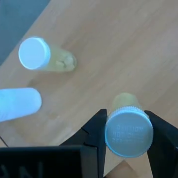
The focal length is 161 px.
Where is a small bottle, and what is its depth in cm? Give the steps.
Position in the image: (126, 129)
Edges: (107, 120), (153, 133)
Span in pixels = sqrt((153 - 107)**2 + (133 - 120)**2) = 48 px
Real span ~ 2.4 cm
Distance = focal length * real span / span in pixels = 161 * 2.4 / 48 = 8.0 cm
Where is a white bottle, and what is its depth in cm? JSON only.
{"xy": [5, 105], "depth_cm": 14.9}
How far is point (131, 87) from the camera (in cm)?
17.4
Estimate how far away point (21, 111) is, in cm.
17.1
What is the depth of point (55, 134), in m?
0.198
